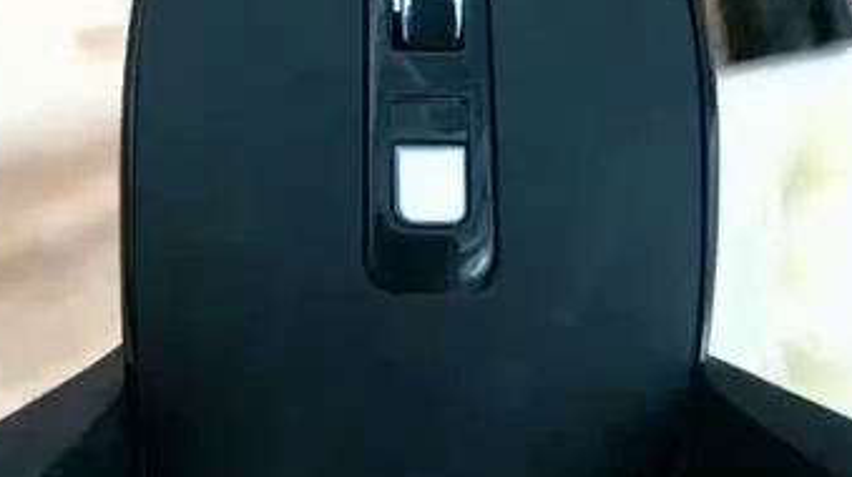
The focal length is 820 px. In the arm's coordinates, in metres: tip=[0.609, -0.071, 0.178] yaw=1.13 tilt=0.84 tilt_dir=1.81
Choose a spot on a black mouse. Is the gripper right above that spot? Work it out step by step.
Black mouse: pixel (413, 212)
Spot straight below the gripper: (405, 385)
Gap right in the image ≈ -0.021 m
Gap up in the image ≈ 0.019 m
Image right, in the arm's axes = (cos(yaw), sin(yaw)) = (cos(1.13), sin(1.13)) = (0.427, 0.904)
Image up, in the arm's axes = (-sin(yaw), cos(yaw)) = (-0.904, 0.427)
Move = gap right × image right + gap up × image up = -0.021 × (0.427, 0.904) + 0.019 × (-0.904, 0.427) = (-0.026, -0.011) m
Target = tip + move = (0.609, -0.071) + (-0.026, -0.011) = (0.583, -0.082) m
Length of the move = √((-0.026)² + (-0.011)²) = 0.028 m
Lined up (within 0.02 m)? 0.028 ≥ 0.02, so no
